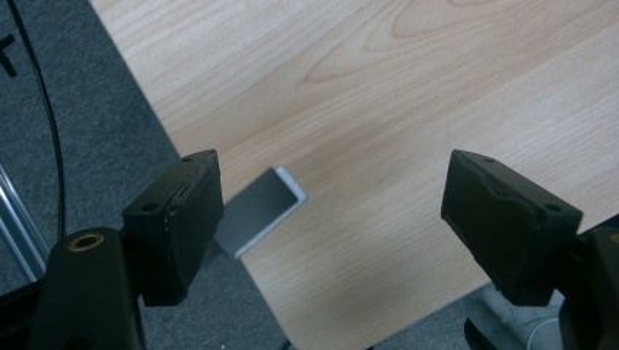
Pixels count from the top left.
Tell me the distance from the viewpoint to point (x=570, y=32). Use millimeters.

149 millimeters.

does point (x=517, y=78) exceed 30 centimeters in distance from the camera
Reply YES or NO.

NO.

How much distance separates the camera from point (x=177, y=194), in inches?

3.1 inches.

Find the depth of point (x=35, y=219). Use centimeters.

79.3 centimeters.

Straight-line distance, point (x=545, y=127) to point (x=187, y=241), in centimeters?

16.7 centimeters.

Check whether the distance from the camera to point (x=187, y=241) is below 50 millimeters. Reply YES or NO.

NO.

